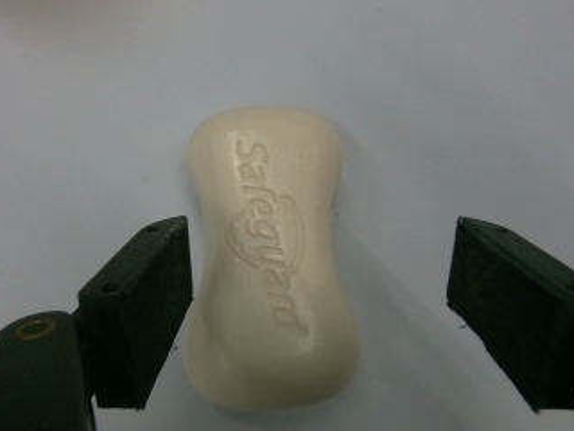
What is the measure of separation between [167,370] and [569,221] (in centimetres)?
16.0

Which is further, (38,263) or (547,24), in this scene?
(547,24)

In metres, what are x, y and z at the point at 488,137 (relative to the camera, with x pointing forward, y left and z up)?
(0.159, -0.083, 0.032)

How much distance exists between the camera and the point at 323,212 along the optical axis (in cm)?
11.9

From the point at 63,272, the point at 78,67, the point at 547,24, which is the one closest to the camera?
the point at 63,272

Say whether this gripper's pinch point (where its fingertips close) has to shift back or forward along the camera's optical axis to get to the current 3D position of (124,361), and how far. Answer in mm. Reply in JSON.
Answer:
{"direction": "back", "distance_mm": 46}

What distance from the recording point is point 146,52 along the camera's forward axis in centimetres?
15.7

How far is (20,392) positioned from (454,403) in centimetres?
12.8

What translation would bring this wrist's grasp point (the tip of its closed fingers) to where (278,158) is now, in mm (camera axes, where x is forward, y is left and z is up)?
(5, 12, 23)

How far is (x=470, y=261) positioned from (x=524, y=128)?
105mm

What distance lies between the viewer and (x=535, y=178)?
156 millimetres

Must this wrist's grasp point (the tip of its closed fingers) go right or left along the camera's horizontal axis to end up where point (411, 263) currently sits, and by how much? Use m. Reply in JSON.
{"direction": "right", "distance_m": 0.036}

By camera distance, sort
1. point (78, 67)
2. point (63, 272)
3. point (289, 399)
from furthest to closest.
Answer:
point (78, 67), point (63, 272), point (289, 399)

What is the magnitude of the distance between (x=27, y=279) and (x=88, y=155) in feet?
0.157

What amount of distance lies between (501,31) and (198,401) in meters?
0.196

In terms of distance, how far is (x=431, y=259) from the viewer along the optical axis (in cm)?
14.4

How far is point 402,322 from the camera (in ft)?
0.449

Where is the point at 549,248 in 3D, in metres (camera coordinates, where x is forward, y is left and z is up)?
(0.148, -0.101, -0.013)

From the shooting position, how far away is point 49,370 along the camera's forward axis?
5.5 cm

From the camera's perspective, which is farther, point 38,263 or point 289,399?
point 38,263

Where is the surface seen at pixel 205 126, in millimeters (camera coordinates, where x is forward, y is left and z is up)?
(124, 26, 28)

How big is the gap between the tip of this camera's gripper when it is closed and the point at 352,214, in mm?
37

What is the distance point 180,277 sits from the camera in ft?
0.308

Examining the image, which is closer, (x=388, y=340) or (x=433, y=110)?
(x=388, y=340)

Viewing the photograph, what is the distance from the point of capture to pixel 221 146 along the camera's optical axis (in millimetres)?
118

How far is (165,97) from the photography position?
15.3cm

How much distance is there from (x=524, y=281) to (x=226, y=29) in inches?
5.74
